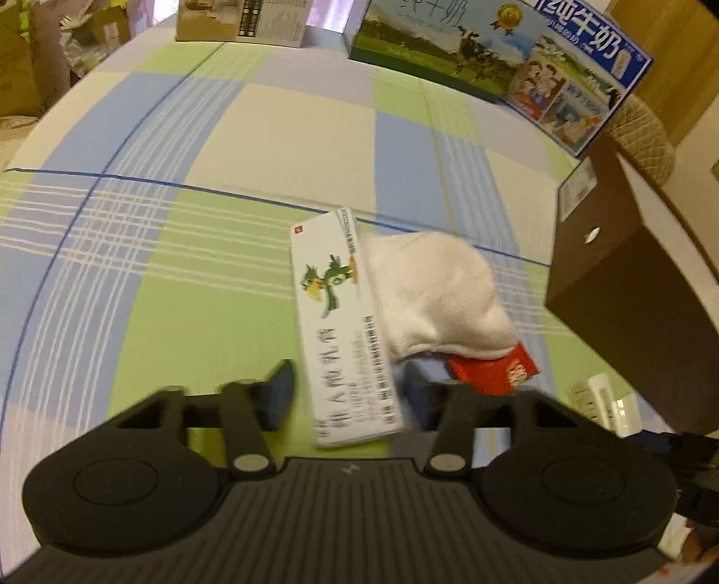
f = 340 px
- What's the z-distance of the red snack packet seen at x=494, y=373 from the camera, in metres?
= 0.186
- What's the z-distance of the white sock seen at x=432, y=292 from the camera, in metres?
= 0.182
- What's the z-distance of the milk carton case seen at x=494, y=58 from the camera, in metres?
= 0.407
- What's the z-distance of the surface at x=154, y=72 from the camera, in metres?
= 0.276
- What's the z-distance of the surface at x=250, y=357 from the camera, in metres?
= 0.169
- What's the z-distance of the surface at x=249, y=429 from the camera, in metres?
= 0.074
